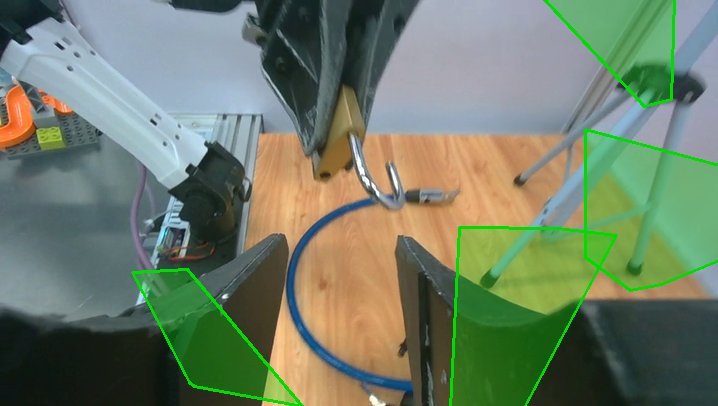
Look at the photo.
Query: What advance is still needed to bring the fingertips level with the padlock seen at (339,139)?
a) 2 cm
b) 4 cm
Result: b) 4 cm
